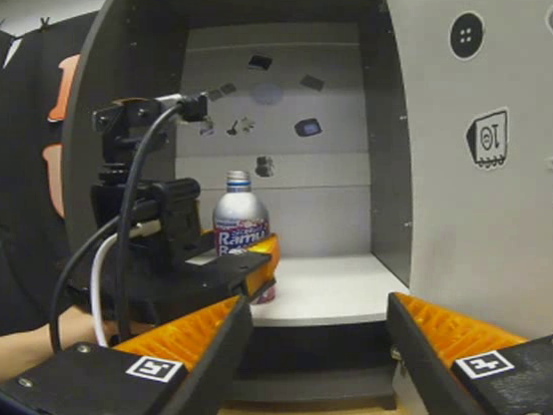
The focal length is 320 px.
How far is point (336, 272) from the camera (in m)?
0.484
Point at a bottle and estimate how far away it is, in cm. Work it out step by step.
Location: (239, 209)
Edge pixels: (214, 214), (266, 208)
Size in the image = √((266 - 214)² + (214 - 208)²) = 52 px
Real size ≈ 6.0 cm
Depth = focal length × real size / size in the image = 320 × 6.0 / 52 = 36.9 cm
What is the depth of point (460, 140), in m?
0.208
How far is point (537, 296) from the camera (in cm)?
12.2
